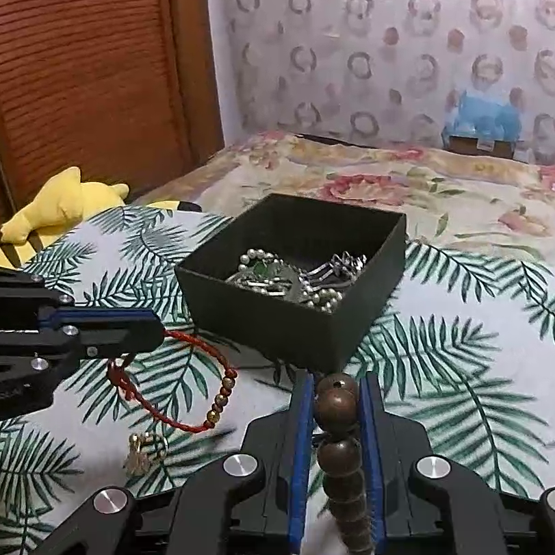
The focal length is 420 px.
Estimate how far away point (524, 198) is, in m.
1.128
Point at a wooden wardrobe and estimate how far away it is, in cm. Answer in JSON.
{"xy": [70, 43], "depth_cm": 84.5}
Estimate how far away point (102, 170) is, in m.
1.090
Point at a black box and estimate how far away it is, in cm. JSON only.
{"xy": [302, 231], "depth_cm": 36.8}
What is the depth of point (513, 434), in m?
0.220
